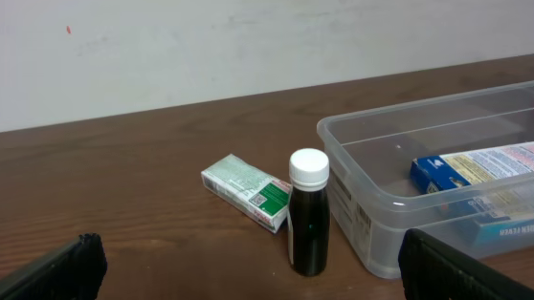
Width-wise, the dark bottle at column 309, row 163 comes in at 32 mm.
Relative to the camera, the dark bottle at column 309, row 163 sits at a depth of 228 mm.
